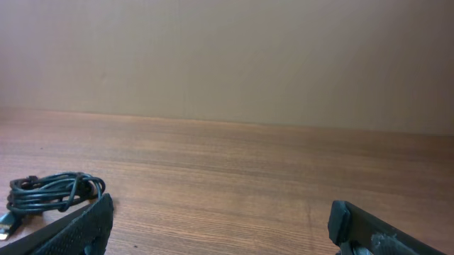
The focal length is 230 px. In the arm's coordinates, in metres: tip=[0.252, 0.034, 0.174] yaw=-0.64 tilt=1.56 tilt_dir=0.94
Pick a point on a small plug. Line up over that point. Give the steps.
Small plug: pixel (13, 218)
Spot straight below the gripper: below the image
Gap right in the image ≈ -0.290 m
Gap up in the image ≈ 0.155 m
Image right, in the arm's axes = (cos(yaw), sin(yaw)) = (cos(-0.64), sin(-0.64)) = (0.802, -0.597)
Image up, in the arm's axes = (-sin(yaw), cos(yaw)) = (0.597, 0.802)
Move = gap right × image right + gap up × image up = -0.290 × (0.802, -0.597) + 0.155 × (0.597, 0.802) = (-0.140, 0.297) m
Goal = tip + move = (0.252, 0.034) + (-0.140, 0.297) = (0.112, 0.331) m
Length of the move = √((-0.140)² + 0.297²) = 0.328 m
Lined up already (within 0.02 m)? 0.328 ≥ 0.02, so no
